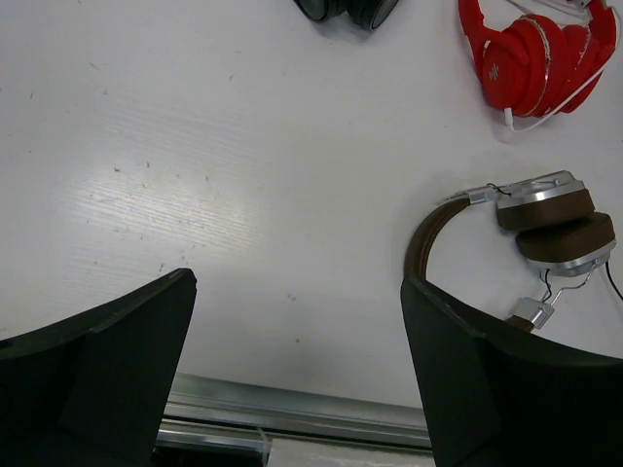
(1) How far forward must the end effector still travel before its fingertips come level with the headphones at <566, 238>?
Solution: Around 13.9 cm forward.
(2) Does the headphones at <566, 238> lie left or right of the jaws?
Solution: That's right.
